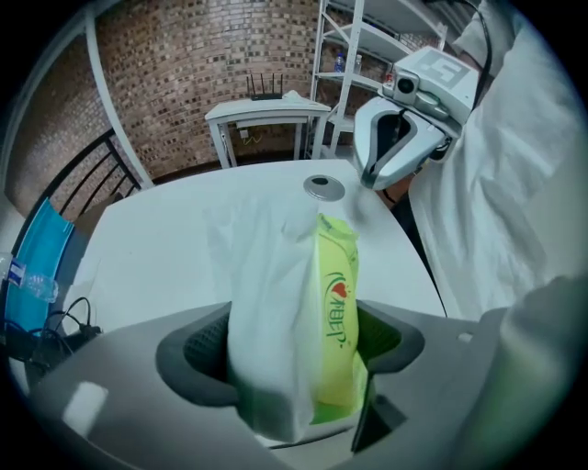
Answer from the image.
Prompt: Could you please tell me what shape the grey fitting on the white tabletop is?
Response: Round, like a disc

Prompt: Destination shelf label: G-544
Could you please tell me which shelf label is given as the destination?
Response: The destination shelf label is G-544.

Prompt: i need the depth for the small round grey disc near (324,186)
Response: The small round grey disc near (324,186) appears at a camera distance of 8.6 inches.

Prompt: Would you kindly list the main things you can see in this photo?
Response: I can see a yellow-green packet and a white soft-looking item between the gripper's jaws, a white table, a second gripper, a shelf, a black device with antennas, a clear plastic bottle, some cables and a brick wall.

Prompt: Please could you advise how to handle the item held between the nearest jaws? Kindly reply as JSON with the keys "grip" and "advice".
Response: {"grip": "gentle", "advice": "Hold the soft packet lightly and keep it steady so that it is not crushed or dropped."}

